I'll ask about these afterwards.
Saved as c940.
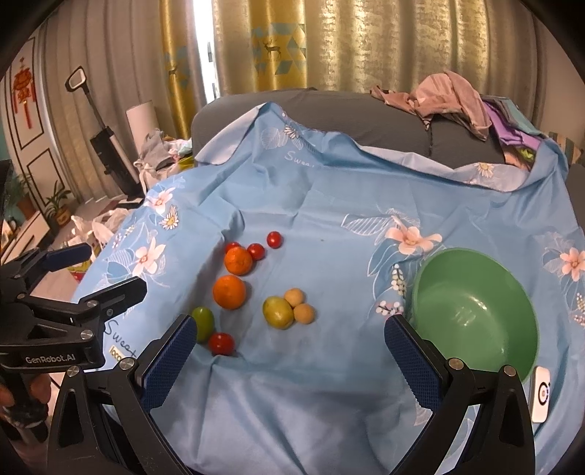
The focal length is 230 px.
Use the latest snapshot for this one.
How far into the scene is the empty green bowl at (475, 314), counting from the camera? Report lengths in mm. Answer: 239 millimetres
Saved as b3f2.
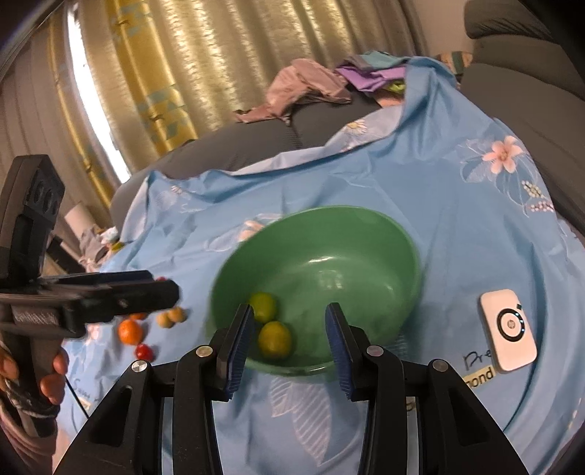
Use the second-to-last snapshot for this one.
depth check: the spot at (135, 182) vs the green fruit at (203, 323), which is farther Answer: The spot at (135, 182)
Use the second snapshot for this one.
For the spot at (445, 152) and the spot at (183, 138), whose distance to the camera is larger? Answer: The spot at (183, 138)
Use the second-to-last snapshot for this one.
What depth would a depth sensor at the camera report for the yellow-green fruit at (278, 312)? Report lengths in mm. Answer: 259 millimetres
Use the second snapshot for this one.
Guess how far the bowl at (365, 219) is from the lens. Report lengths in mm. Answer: 246 millimetres
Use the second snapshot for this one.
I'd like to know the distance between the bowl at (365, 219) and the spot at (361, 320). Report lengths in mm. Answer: 112 millimetres
